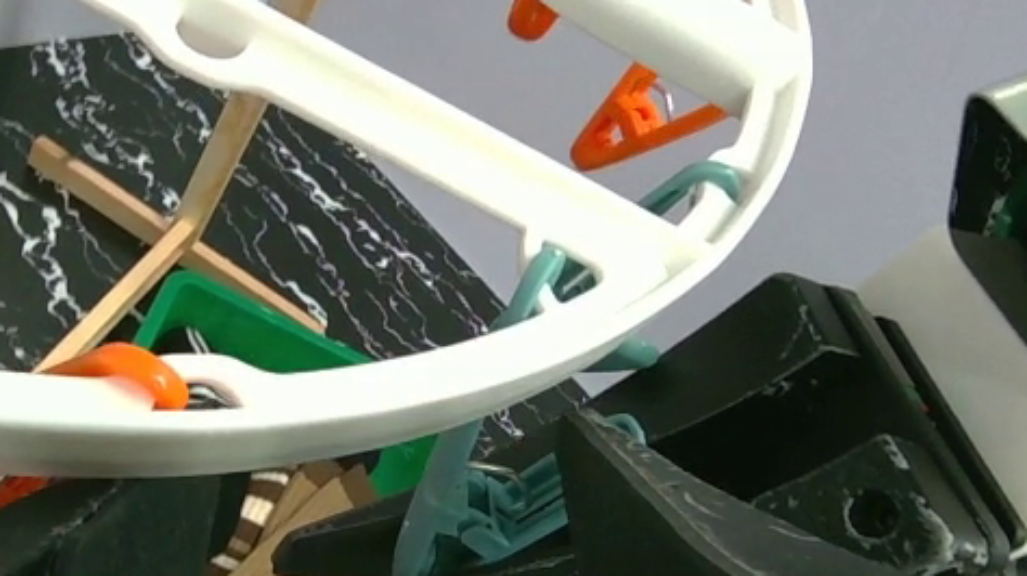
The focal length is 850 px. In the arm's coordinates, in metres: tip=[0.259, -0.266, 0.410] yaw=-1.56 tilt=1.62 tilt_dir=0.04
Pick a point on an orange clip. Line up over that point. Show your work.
Orange clip: pixel (159, 377)
Where the gripper would land: (388, 429)
Gap right in the image: about -0.044 m
Gap up in the image: about -0.027 m (as if seen from straight overhead; perspective puts the point's pixel above the landing spot)
Image right, in the arm's axes = (cos(yaw), sin(yaw)) = (cos(-1.56), sin(-1.56)) = (0.011, -1.000)
Image up, in the arm's axes = (-sin(yaw), cos(yaw)) = (1.000, 0.011)
Move = gap right * image right + gap up * image up = -0.044 * (0.011, -1.000) + (-0.027) * (1.000, 0.011) = (-0.027, 0.044) m
Target = tip + move = (0.259, -0.266) + (-0.027, 0.044) = (0.232, -0.222) m
Length of the move = sqrt((-0.027)^2 + 0.044^2) = 0.052 m
Lined up already (within 0.02 m)? 0.052 >= 0.02, so no
